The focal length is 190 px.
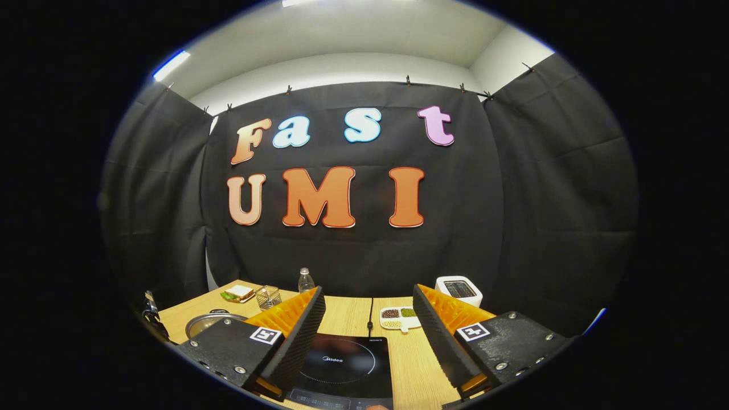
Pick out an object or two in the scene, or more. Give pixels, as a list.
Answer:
- induction cooktop (347, 364)

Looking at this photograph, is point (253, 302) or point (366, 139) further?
point (366, 139)

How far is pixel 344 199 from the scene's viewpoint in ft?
2.657

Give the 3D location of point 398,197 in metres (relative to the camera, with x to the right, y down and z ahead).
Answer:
(0.150, -0.057, 0.804)

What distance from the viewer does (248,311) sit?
0.489 metres

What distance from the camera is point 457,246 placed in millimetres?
781

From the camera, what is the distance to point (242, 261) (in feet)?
2.630

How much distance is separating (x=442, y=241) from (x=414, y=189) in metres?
0.303

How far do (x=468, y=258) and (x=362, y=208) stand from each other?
1.959 feet

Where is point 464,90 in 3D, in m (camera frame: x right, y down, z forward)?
(0.677, -0.923, 0.843)

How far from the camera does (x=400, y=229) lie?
31.29 inches

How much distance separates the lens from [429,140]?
81.9 cm

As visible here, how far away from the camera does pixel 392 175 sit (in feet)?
2.661

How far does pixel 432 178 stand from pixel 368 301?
68.7 cm

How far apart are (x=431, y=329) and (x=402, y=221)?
722 millimetres

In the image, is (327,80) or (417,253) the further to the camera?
(327,80)

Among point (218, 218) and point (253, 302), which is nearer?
point (253, 302)

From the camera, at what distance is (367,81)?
0.862 metres
